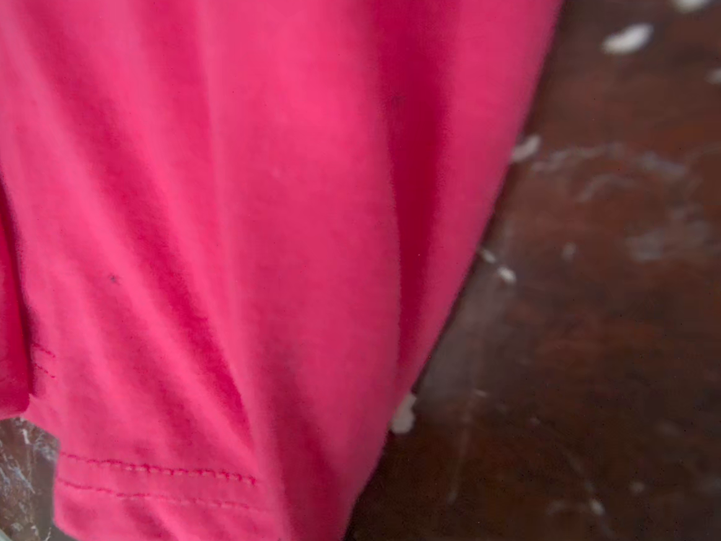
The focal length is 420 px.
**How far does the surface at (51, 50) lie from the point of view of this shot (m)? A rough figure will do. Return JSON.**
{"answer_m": 0.07}

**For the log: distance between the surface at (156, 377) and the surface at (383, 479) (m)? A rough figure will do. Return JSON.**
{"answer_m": 0.05}

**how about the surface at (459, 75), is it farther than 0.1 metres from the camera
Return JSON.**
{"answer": false}

